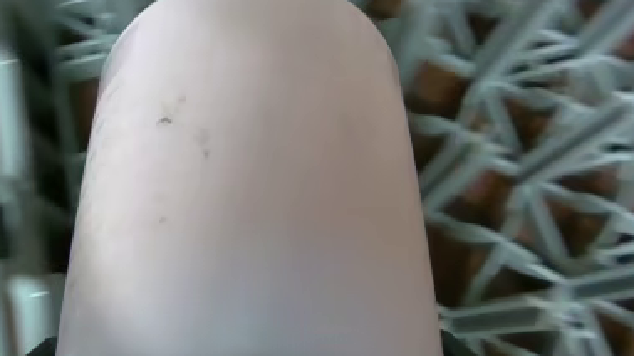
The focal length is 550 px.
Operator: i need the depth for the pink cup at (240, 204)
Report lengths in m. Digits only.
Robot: 0.075
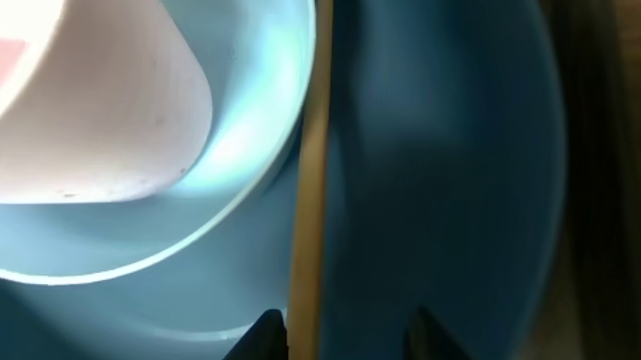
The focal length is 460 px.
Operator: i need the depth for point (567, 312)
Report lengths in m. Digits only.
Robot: 0.137
